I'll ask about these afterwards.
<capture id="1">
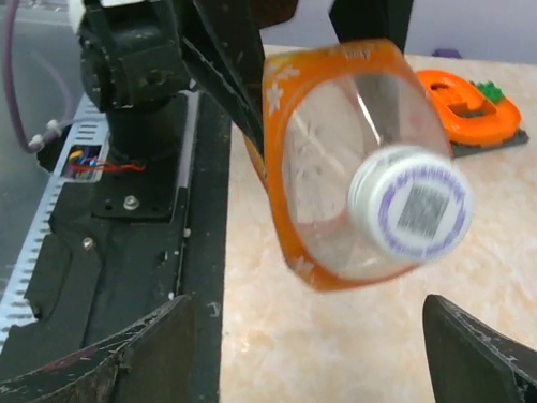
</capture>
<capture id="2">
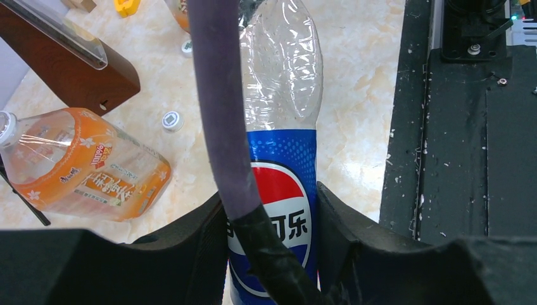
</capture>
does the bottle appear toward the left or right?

Left.

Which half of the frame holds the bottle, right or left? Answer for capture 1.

Right.

